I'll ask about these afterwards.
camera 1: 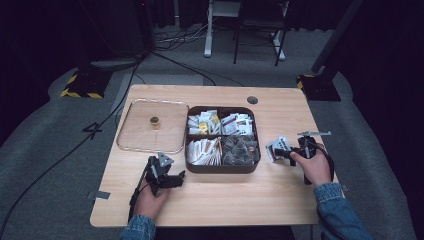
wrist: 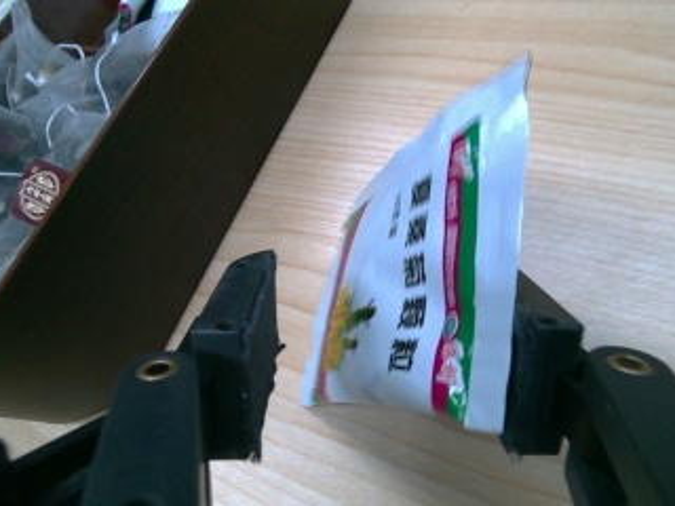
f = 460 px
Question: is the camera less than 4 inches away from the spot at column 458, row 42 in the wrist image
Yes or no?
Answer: No

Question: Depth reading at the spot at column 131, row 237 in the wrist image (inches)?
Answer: 5.4

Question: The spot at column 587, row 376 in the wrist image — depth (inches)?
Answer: 2.6

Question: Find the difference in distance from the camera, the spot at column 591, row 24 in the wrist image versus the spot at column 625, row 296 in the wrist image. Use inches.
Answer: 1.6

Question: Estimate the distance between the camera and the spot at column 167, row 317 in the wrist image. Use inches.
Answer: 6.2

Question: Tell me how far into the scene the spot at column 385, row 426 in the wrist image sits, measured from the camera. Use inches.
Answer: 5.1

